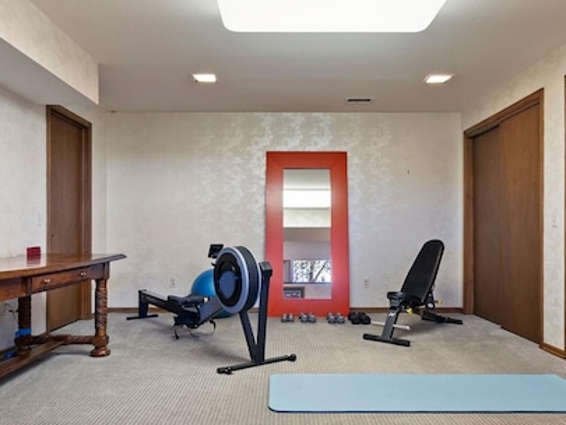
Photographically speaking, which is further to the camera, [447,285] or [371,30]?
[447,285]

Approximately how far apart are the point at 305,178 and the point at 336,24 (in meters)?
2.48

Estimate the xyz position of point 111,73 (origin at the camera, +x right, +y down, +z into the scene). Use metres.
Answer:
(-1.64, -1.31, 4.12)

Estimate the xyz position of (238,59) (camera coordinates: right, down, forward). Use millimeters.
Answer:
(-389, -1324, 3783)

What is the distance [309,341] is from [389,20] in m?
2.79

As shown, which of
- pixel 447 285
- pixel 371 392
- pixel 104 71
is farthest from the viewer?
pixel 447 285

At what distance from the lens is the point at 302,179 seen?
5463 mm

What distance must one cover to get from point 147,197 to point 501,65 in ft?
13.7

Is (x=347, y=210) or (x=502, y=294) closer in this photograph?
(x=502, y=294)

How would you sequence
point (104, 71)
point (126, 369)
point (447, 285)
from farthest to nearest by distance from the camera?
point (447, 285), point (104, 71), point (126, 369)

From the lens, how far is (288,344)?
3.86 m

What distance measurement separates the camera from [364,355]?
350 centimetres

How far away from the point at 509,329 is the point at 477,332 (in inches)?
14.2

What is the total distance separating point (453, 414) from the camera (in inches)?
90.2

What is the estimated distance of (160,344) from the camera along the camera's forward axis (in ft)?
12.5

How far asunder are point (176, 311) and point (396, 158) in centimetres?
331

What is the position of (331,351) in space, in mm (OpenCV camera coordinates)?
(427, 1216, 3627)

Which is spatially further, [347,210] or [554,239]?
[347,210]

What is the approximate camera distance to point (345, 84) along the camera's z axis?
4459mm

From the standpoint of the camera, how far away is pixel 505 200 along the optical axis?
454cm

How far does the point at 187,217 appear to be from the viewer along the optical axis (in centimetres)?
543

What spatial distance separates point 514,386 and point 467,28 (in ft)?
8.37

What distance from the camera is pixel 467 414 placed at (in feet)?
7.50
